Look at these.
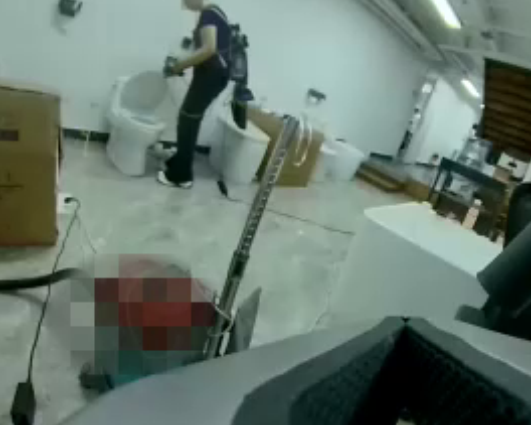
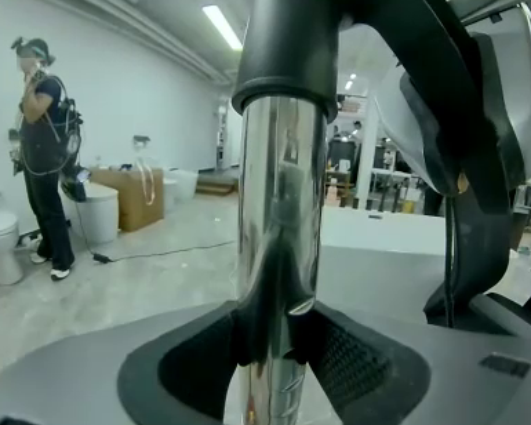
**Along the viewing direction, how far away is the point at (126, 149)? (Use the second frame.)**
around 2.56 metres

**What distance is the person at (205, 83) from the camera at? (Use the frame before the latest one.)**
around 2.25 metres

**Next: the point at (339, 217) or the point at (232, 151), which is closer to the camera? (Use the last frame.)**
the point at (339, 217)

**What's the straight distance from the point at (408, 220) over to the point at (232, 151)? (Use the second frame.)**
around 4.41 metres

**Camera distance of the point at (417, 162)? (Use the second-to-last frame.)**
around 5.10 metres

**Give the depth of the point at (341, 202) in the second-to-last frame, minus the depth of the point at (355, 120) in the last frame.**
-0.79 metres

